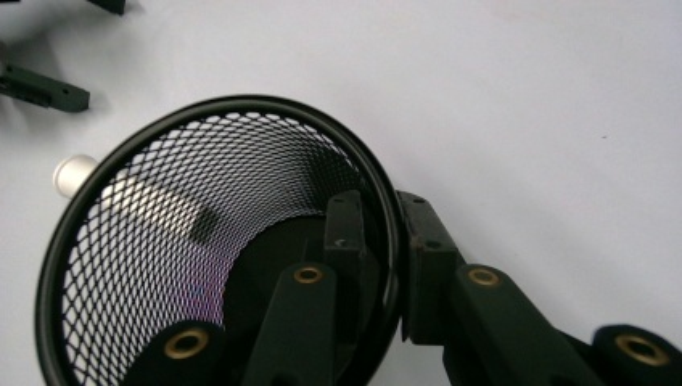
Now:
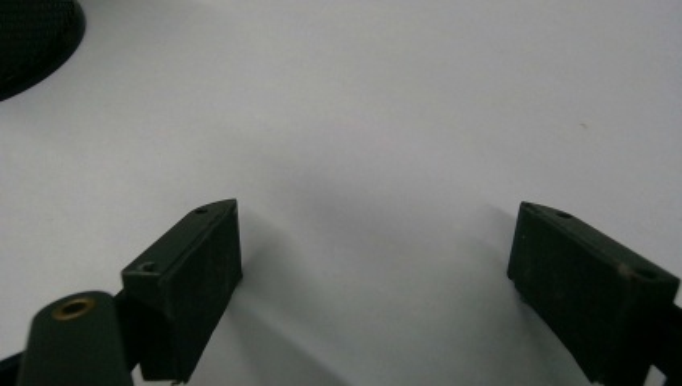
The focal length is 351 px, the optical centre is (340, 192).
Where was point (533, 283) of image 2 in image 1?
on the gripper
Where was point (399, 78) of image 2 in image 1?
out of view
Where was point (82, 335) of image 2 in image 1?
on the gripper
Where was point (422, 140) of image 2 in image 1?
out of view
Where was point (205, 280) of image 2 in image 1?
on the gripper
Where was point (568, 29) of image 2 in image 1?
out of view
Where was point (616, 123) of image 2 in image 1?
out of view
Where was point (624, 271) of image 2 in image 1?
on the gripper
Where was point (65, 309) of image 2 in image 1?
on the gripper
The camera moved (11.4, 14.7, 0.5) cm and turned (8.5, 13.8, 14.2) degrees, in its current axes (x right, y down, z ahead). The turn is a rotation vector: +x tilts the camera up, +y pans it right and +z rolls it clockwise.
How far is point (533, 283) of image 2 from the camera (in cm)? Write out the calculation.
Match in image 1: it moves with the camera, so can't triangulate
Estimated depth ≈ 7.8 cm
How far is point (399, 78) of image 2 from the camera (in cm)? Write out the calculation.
Match in image 1: out of view, so can't triangulate
Estimated depth ≈ 13.9 cm
